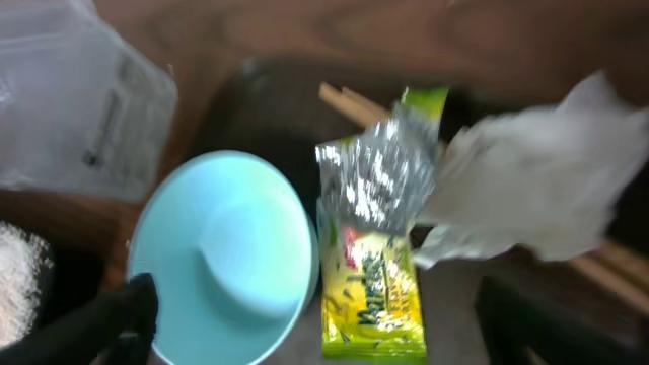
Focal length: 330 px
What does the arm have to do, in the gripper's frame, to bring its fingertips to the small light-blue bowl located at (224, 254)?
left 2.7 in, then down 2.7 in, then forward 4.5 in

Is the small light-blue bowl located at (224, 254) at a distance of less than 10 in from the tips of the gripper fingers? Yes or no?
yes

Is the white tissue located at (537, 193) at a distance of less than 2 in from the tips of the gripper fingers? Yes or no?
no

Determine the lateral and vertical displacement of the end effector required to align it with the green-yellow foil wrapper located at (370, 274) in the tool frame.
right 1.1 in, then down 2.1 in

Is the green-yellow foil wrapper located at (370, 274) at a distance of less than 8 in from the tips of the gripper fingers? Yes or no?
yes

